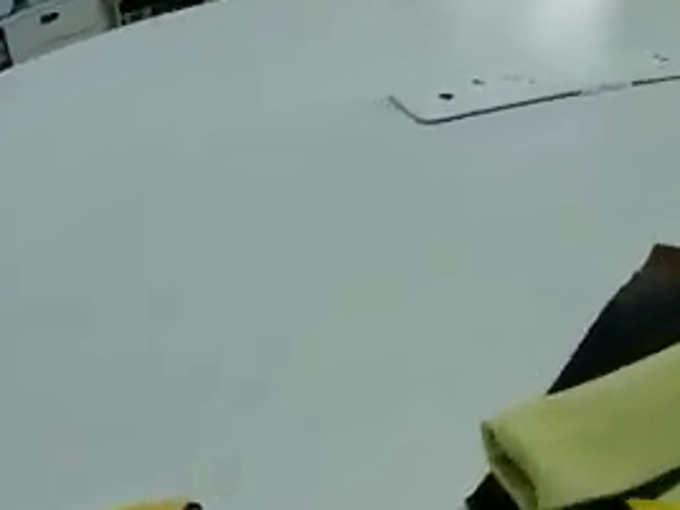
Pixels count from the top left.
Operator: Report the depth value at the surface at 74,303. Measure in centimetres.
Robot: Close to 21.5 cm.
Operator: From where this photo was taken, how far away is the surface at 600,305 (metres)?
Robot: 0.178 m.
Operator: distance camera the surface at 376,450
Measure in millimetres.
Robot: 145 mm from the camera.
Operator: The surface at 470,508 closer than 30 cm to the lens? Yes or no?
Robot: yes
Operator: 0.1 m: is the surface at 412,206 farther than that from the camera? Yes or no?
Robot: yes
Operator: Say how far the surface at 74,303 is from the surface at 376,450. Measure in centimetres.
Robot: That's roughly 15.0 cm.
